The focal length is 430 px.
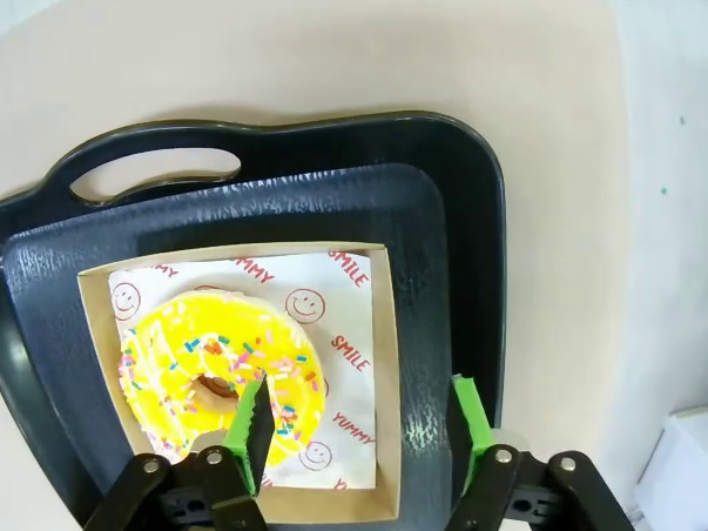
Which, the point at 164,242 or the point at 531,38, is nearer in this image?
the point at 531,38

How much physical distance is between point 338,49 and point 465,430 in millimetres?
152

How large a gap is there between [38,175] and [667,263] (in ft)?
4.81

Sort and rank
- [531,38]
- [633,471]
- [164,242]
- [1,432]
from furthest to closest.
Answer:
[633,471] > [1,432] > [164,242] > [531,38]

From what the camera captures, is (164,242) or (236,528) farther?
(164,242)

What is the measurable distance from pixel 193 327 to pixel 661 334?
4.939ft

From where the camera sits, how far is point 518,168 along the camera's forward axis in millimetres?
179

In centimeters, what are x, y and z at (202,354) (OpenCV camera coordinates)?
(-5.8, 3.4, 15.5)

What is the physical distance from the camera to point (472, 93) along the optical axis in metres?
0.17

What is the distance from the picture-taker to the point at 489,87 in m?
0.17

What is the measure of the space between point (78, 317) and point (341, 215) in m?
0.15

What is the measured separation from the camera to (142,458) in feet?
0.30

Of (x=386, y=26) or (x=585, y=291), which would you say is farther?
(x=585, y=291)

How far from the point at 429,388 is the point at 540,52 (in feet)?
0.56

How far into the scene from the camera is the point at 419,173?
176 mm

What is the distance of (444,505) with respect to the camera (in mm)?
236

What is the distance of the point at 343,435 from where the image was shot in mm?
208

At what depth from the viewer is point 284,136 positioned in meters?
0.15

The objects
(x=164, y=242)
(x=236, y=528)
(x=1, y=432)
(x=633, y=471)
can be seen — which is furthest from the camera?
(x=633, y=471)

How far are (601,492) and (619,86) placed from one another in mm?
179

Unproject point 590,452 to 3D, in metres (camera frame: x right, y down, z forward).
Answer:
(0.156, 0.122, 0.232)

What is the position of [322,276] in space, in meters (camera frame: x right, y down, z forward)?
(-0.014, 0.005, 0.184)

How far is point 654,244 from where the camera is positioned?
1068mm
